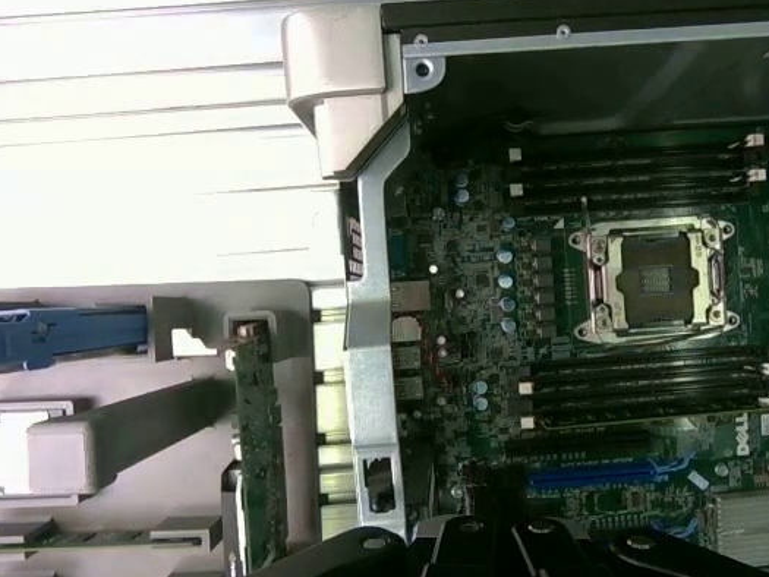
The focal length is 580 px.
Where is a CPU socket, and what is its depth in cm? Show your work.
Location: (654, 267)
Edges: (587, 284), (723, 275)
Size in the image = sqrt((723 - 587)**2 + (284 - 275)**2) = 136 px
Actual size ~ 8.4 cm
Depth = focal length * actual size / size in the image = 580 * 8.4 / 136 = 35.8 cm
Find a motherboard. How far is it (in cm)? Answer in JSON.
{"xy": [636, 317], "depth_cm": 35.0}
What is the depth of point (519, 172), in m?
0.338
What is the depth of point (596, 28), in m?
0.202
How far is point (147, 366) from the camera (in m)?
0.364
